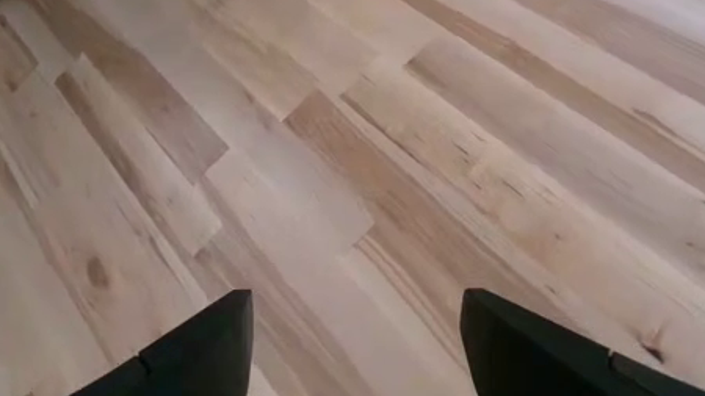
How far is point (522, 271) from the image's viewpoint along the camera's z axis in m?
0.310

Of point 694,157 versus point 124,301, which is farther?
point 124,301

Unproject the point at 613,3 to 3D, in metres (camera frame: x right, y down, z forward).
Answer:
(0.173, -0.129, 0.355)

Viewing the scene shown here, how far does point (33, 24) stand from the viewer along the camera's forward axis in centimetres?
55.7

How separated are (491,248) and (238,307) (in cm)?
25.2

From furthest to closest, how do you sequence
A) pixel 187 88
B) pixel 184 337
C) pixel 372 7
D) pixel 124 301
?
pixel 187 88
pixel 372 7
pixel 124 301
pixel 184 337

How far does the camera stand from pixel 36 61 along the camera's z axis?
1.741ft

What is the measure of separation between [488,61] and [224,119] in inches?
8.29

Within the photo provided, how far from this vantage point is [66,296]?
407mm

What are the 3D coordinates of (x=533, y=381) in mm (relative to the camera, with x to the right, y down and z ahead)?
(28, 28, 79)

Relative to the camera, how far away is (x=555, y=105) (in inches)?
13.43

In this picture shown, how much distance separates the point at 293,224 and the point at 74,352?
0.683ft

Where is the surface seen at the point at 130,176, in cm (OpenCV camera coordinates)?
(-19.4, -1.9, 43.2)

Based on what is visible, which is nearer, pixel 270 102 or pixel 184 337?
pixel 184 337

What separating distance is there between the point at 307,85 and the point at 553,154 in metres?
0.191

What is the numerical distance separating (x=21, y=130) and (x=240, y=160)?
0.272 meters

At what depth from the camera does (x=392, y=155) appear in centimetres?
36.4

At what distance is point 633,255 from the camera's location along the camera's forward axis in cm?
29.6

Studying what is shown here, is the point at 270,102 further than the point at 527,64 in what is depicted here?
Yes

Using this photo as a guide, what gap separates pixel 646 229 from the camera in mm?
299

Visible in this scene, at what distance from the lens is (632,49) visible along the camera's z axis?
0.340m

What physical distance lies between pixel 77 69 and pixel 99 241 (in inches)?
7.91

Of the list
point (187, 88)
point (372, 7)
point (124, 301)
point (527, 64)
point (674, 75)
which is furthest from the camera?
point (187, 88)
